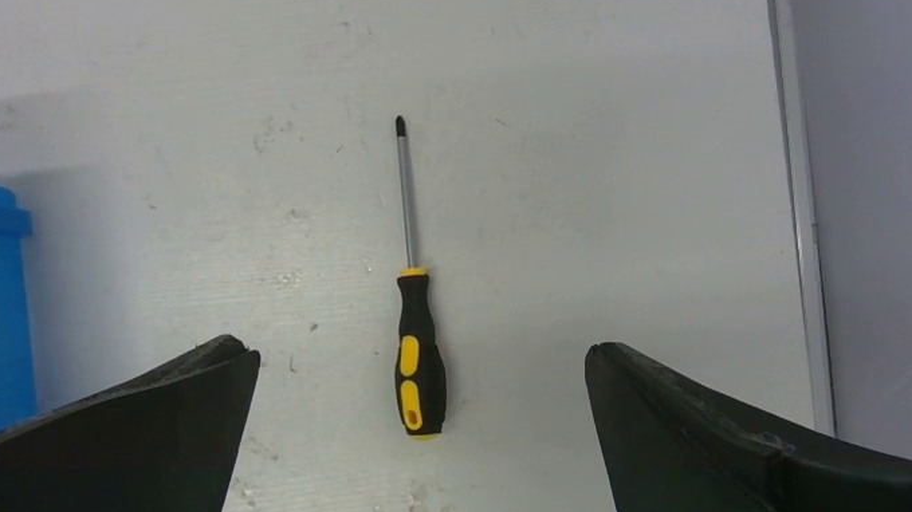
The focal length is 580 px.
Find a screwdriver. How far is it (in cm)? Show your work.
Position in the image: (419, 371)
Endpoints: (401, 117), (424, 437)
Apparent size = sqrt((424 - 401)^2 + (437 - 117)^2) = 321 px
True size: about 20.2 cm
Depth = focal length * true size / apparent size = 580 * 20.2 / 321 = 36.5 cm
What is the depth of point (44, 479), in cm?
6.9
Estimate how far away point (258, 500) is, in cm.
37.0
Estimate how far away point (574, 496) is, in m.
0.366
